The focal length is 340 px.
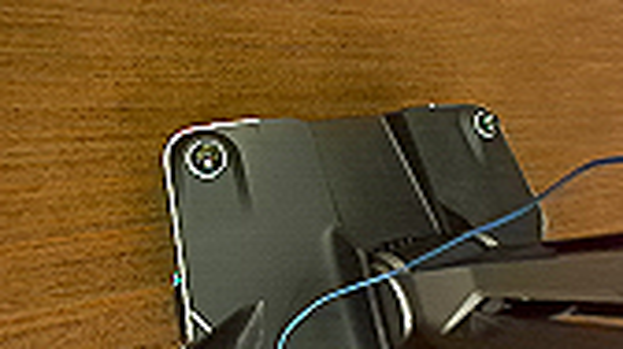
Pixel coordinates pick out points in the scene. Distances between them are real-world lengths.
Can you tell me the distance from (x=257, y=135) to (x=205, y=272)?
20.9 centimetres

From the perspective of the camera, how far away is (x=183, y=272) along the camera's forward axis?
413 mm

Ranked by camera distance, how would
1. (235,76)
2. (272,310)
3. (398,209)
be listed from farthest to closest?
(235,76), (398,209), (272,310)

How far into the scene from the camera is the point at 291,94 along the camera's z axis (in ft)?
2.444

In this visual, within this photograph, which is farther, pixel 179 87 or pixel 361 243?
pixel 179 87

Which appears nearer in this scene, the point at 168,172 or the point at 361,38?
the point at 168,172

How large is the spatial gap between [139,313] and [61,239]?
187 mm

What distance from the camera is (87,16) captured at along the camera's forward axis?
786mm

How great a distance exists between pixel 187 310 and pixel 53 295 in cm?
35.1

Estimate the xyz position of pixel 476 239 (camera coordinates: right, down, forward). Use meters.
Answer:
(0.221, 0.087, 0.451)

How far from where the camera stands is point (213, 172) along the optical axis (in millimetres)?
461

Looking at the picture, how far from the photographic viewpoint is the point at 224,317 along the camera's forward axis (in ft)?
1.311

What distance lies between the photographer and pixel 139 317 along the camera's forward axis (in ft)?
1.830

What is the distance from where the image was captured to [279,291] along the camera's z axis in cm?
43.1

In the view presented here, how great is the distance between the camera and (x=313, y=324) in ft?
1.402

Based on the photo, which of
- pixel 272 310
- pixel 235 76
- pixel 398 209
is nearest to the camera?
pixel 272 310

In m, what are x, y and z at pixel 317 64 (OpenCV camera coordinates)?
(0.014, -0.265, 0.812)

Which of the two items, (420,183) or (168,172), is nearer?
(168,172)

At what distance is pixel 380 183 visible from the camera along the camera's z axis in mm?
583

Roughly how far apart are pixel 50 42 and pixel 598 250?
999 mm

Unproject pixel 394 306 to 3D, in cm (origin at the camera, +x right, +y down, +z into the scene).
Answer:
(9.8, 15.5, 39.5)

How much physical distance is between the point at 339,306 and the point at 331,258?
0.062 meters

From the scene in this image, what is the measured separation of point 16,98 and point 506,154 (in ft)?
3.189
